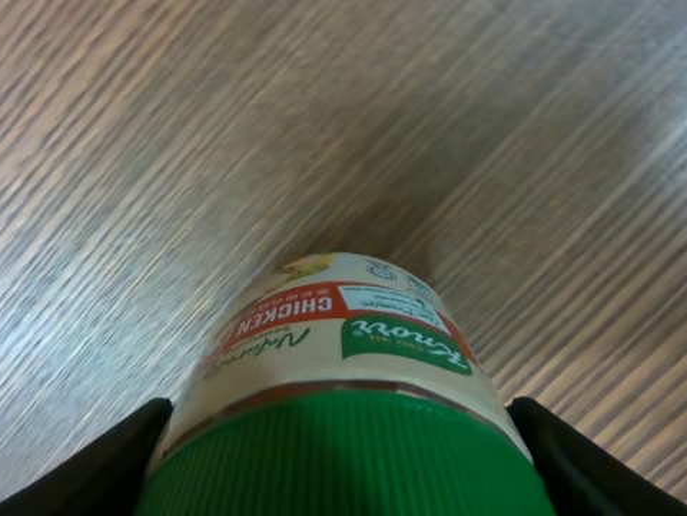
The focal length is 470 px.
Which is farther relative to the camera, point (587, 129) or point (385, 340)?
point (587, 129)

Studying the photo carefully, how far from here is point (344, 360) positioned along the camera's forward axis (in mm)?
70

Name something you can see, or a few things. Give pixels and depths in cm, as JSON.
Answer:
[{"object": "jar", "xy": [341, 333], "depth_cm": 7.7}, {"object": "green lid", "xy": [351, 459], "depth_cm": 5.6}]

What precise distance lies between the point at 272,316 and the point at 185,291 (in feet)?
0.187

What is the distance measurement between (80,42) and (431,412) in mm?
122

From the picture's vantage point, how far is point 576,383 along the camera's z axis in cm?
14.9

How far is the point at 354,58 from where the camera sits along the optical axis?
0.122 meters

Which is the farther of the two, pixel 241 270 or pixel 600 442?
pixel 600 442

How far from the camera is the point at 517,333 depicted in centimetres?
14.3

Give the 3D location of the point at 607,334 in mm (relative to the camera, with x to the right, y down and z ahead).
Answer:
(83, 24, 145)

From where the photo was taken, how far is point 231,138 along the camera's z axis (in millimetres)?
125

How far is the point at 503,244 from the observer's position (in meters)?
0.136

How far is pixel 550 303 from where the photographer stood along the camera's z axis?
14.2 cm

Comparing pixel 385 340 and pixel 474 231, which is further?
pixel 474 231

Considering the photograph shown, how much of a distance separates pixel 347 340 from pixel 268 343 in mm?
13

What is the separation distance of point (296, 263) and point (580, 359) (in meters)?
0.097

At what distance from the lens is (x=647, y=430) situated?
15.5cm

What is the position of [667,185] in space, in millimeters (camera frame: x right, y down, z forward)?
(96, -21, 136)
